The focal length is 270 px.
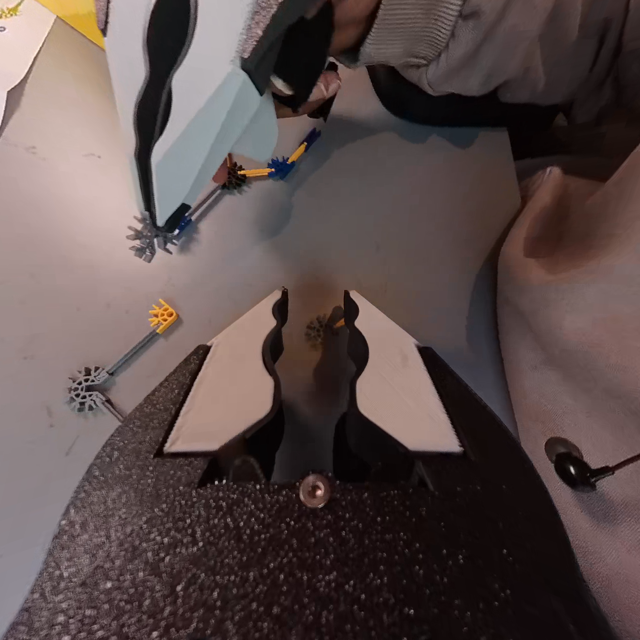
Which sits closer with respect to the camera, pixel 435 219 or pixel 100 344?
pixel 100 344

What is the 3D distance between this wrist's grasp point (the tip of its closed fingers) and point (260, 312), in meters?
0.048

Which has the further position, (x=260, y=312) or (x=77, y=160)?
(x=77, y=160)

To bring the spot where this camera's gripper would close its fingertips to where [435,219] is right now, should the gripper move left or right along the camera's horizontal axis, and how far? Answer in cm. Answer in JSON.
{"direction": "right", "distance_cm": 8.4}

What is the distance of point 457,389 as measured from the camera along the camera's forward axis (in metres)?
0.079

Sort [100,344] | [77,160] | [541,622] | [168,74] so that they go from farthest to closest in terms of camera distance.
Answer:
1. [77,160]
2. [100,344]
3. [168,74]
4. [541,622]

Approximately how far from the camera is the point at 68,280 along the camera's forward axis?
0.156 m

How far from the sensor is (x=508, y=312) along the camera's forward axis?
16.0cm

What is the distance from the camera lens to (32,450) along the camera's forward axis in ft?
0.422

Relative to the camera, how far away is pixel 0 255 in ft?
0.511

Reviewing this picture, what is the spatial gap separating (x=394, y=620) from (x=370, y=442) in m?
0.035

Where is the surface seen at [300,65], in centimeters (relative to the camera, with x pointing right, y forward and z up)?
(-0.8, 10.6, 10.0)

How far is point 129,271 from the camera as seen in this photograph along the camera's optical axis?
161 millimetres

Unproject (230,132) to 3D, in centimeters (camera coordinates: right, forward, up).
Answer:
(-3.4, 10.1, 7.1)

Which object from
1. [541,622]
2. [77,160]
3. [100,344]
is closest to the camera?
[541,622]

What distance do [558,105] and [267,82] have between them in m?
0.278

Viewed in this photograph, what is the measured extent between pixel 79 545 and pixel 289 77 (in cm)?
15.1

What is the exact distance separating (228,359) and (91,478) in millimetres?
42

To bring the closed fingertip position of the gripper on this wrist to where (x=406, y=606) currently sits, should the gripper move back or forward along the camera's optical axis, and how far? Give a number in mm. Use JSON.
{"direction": "back", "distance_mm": 114}

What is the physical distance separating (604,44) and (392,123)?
0.143 meters

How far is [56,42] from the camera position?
0.693 ft

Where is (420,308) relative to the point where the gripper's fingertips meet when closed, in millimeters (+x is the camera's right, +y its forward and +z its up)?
(65, 21, -7)

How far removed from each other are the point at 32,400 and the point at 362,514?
17.5 cm

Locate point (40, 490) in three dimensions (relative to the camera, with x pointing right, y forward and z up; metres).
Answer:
(-0.129, 0.124, -0.079)

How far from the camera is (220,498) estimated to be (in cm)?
5.1

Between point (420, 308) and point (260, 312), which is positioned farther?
point (420, 308)

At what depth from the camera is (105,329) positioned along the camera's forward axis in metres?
0.149
